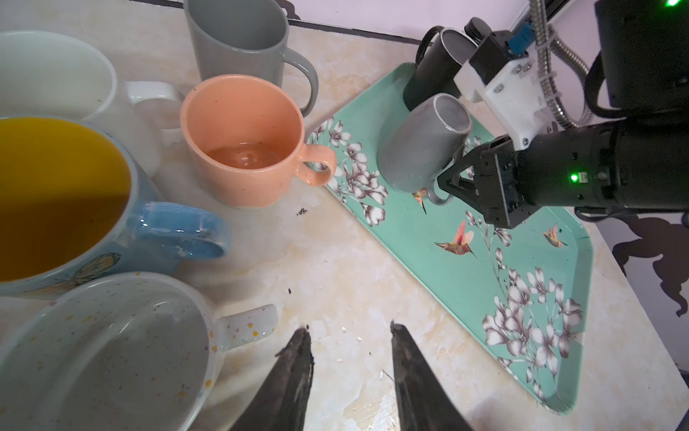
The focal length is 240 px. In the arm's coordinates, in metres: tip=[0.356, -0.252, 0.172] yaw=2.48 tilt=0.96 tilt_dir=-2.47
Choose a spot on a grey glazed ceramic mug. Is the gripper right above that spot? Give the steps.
Grey glazed ceramic mug: at (422, 146)
Going straight down, the gripper lands at: (292, 336)
Error right in the image ~ 0.115 m
Error up in the image ~ 0.177 m
Image right, in the arm's axes = (cos(yaw), sin(yaw)) = (cos(2.48), sin(2.48)) = (-0.789, 0.614)
Image up, in the arm's axes = (-sin(yaw), cos(yaw)) = (-0.614, -0.789)
Move = error right * image right + error up * image up = 0.115 * (-0.789, 0.614) + 0.177 * (-0.614, -0.789) = (-0.199, -0.069) m
Target = tip + move = (0.356, -0.252) + (-0.199, -0.069) = (0.157, -0.321) m
Length of the move = sqrt((-0.199)**2 + (-0.069)**2) = 0.211 m
Lined up (within 0.02 m)? 0.211 >= 0.02, so no
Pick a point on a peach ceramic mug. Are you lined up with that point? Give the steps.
Peach ceramic mug: at (242, 137)
Going straight down, the gripper lands at: (292, 336)
Error right in the image ~ -0.075 m
Error up in the image ~ 0.181 m
Image right, in the arm's axes = (cos(yaw), sin(yaw)) = (cos(2.48), sin(2.48)) = (-0.789, 0.614)
Image up, in the arm's axes = (-sin(yaw), cos(yaw)) = (-0.614, -0.789)
Move = error right * image right + error up * image up = -0.075 * (-0.789, 0.614) + 0.181 * (-0.614, -0.789) = (-0.052, -0.189) m
Target = tip + move = (0.356, -0.252) + (-0.052, -0.189) = (0.304, -0.441) m
Length of the move = sqrt((-0.052)**2 + (-0.189)**2) = 0.196 m
Lined up (within 0.02 m)? 0.196 >= 0.02, so no
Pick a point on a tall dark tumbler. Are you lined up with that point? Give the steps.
Tall dark tumbler: at (429, 78)
Going straight down, the gripper lands at: (292, 336)
Error right in the image ~ 0.159 m
Error up in the image ~ 0.314 m
Image right, in the arm's axes = (cos(yaw), sin(yaw)) = (cos(2.48), sin(2.48)) = (-0.789, 0.614)
Image up, in the arm's axes = (-sin(yaw), cos(yaw)) = (-0.614, -0.789)
Move = error right * image right + error up * image up = 0.159 * (-0.789, 0.614) + 0.314 * (-0.614, -0.789) = (-0.318, -0.150) m
Target = tip + move = (0.356, -0.252) + (-0.318, -0.150) = (0.038, -0.402) m
Length of the move = sqrt((-0.318)**2 + (-0.150)**2) = 0.352 m
Lined up (within 0.02 m)? 0.352 >= 0.02, so no
